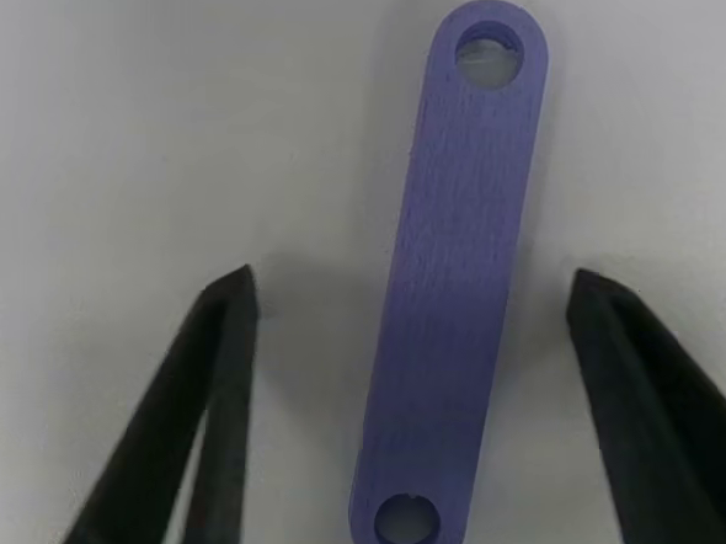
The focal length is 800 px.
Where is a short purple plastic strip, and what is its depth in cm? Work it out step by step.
Position in the image: (458, 228)
Endpoints: (389, 278), (506, 299)
Apparent span = sqrt((506 - 389)^2 + (299 - 278)^2) = 119 px
Real span ≈ 1.8 cm
Distance from the camera = focal length * real span / apparent span = 800 * 1.8 / 119 = 12.1 cm
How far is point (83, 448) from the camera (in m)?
0.131
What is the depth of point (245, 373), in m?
0.106
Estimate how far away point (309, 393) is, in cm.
13.0
